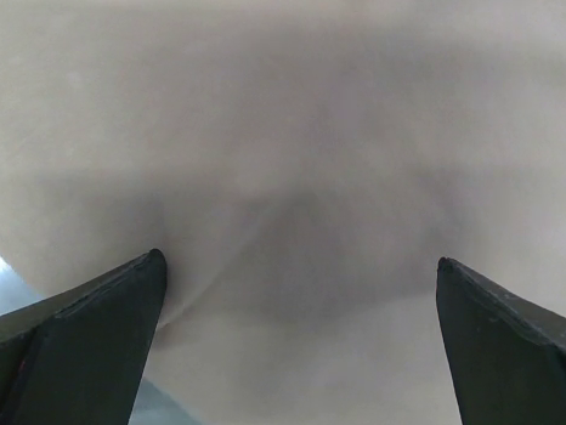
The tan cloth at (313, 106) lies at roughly 0.15 m from the camera.
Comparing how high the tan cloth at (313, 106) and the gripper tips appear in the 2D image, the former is higher.
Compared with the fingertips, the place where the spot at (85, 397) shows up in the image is lower.
